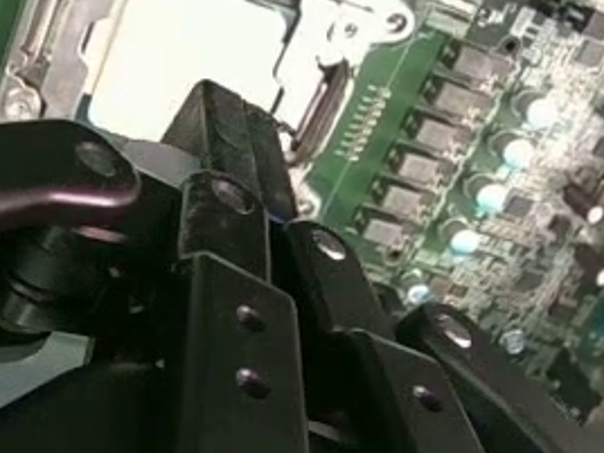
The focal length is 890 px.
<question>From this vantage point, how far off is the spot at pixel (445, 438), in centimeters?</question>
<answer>Around 9.2 centimeters.</answer>
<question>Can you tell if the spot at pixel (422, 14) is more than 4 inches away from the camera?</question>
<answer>Yes</answer>
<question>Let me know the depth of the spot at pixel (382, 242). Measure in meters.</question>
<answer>0.257 meters or so.</answer>
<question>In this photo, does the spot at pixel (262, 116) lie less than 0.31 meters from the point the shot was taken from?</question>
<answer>Yes</answer>
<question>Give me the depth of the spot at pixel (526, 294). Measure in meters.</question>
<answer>0.285 meters from the camera.</answer>
